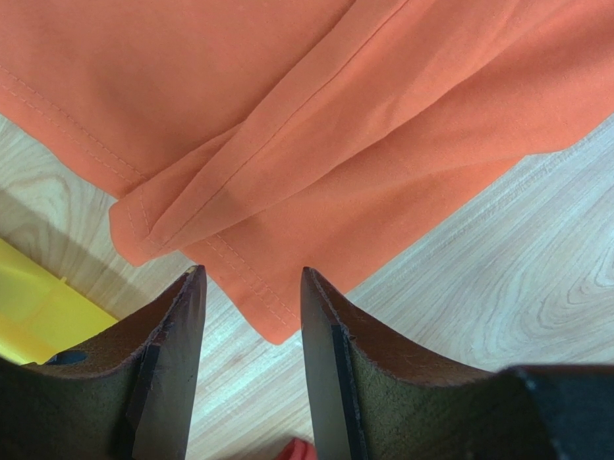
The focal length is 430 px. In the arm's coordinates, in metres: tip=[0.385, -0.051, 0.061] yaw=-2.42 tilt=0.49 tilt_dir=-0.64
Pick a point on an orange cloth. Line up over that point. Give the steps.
Orange cloth: at (292, 118)
Where the gripper would land: (266, 228)
Gap right in the image ≈ 0.010 m
Gap up in the image ≈ 0.050 m
Image right, in the arm's axes = (cos(yaw), sin(yaw)) = (cos(-2.42), sin(-2.42)) = (-0.751, -0.661)
Image up, in the arm's axes = (-sin(yaw), cos(yaw)) = (0.661, -0.751)
Move = gap right · image right + gap up · image up = 0.010 · (-0.751, -0.661) + 0.050 · (0.661, -0.751) = (0.026, -0.044) m
Target = tip + move = (0.385, -0.051) + (0.026, -0.044) = (0.411, -0.095) m
Length of the move = √(0.026² + (-0.044)²) = 0.051 m
Already lined up (within 0.02 m)? 0.051 ≥ 0.02, so no
